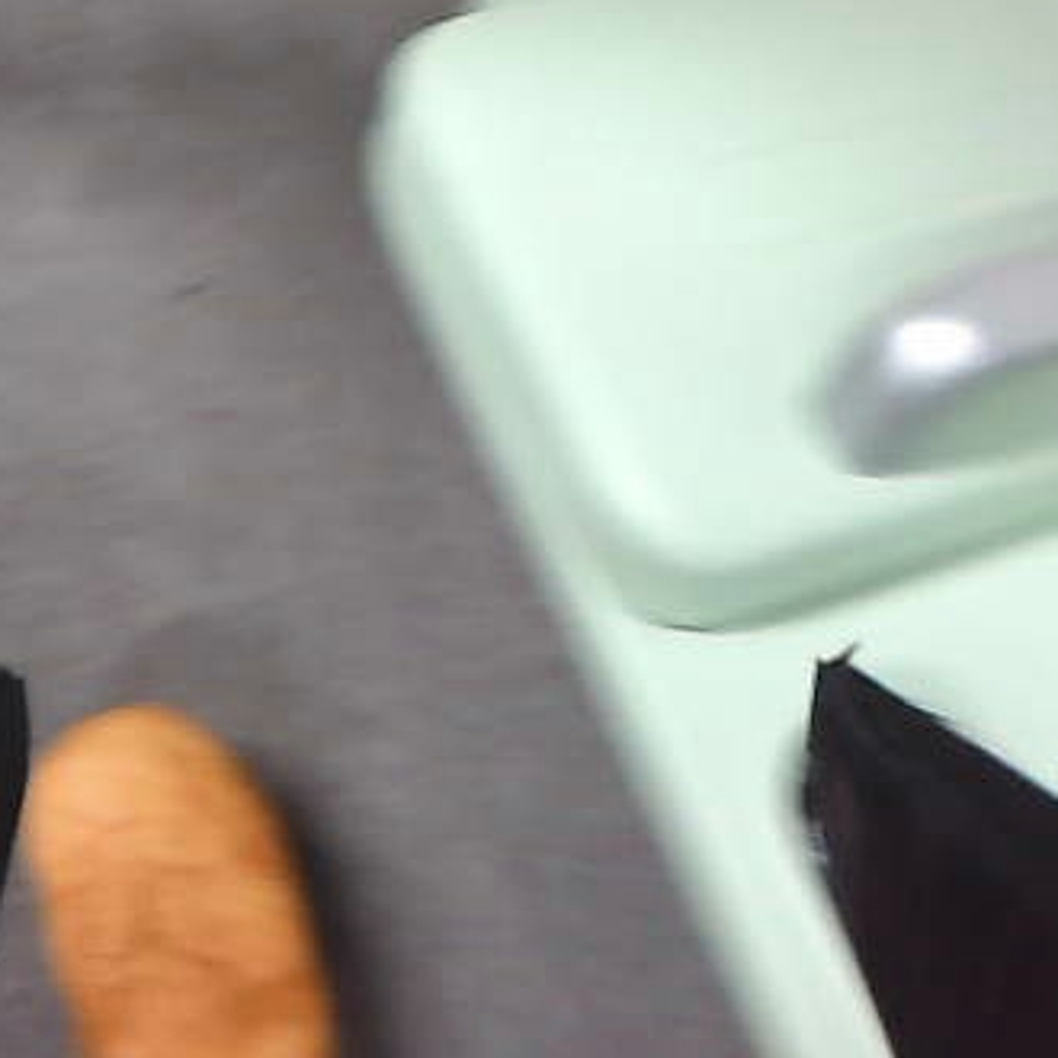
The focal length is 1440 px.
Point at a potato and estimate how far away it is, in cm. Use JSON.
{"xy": [181, 940], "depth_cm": 29.6}
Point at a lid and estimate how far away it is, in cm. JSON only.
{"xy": [694, 165], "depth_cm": 34.2}
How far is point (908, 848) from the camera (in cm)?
10.0
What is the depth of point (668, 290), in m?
0.322
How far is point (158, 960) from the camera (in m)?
0.295
